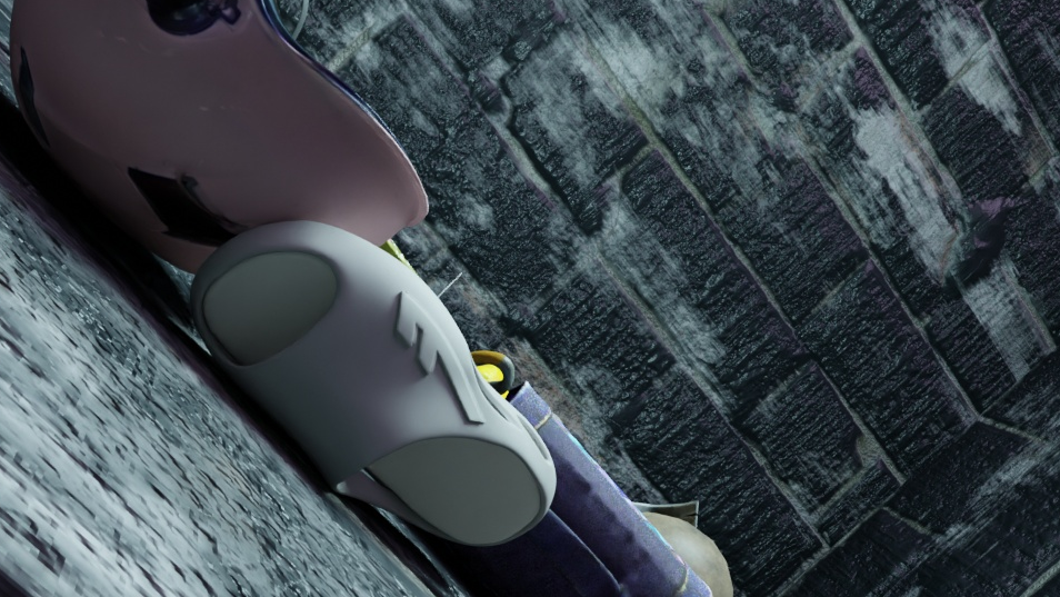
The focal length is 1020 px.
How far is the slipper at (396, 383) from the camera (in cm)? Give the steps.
Edges: (235, 236), (515, 539)
Physical size across the view: about 22.2 cm
Size in pixels = sqrt((515 - 235)^2 + (539 - 236)^2) = 413 px
Depth = focal length * physical size / size in pixels = 1020 * 22.2 / 413 = 54.8 cm
